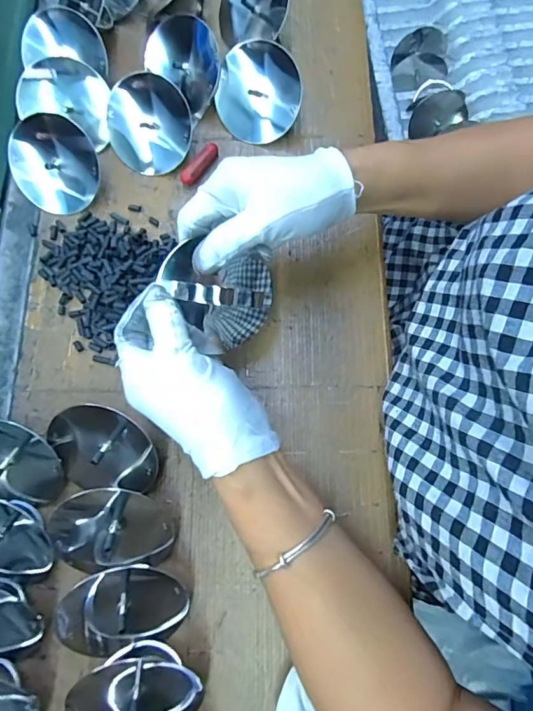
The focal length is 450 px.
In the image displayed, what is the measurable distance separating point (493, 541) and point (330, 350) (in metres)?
0.20

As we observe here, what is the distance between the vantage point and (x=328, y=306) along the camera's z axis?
0.39 meters

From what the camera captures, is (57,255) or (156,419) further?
(57,255)

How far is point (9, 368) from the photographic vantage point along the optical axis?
1.266 feet

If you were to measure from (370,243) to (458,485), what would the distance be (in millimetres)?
230

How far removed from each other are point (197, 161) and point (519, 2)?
66.6 cm

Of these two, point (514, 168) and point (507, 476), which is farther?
point (514, 168)

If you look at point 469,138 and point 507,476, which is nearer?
point 507,476

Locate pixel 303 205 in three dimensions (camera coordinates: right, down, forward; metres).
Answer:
(0.024, -0.100, 0.293)

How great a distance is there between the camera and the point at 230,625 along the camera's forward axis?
0.34 metres

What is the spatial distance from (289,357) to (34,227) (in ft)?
0.86

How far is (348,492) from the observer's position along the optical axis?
0.36 m

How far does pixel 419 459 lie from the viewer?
27.7 cm

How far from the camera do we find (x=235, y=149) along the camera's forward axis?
1.399ft

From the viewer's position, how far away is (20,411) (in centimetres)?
37.8

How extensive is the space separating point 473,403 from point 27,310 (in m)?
0.36

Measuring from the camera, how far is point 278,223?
28.9 cm

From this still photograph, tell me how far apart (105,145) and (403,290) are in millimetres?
324

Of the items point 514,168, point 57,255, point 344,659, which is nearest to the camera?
point 344,659

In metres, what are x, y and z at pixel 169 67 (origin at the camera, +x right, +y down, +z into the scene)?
(-0.091, -0.271, 0.409)

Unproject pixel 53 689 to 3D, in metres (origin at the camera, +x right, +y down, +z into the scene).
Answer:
(-0.148, 0.232, 0.333)

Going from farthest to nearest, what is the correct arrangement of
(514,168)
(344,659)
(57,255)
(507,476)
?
(57,255), (514,168), (344,659), (507,476)

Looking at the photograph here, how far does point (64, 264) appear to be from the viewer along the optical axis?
1.315 feet
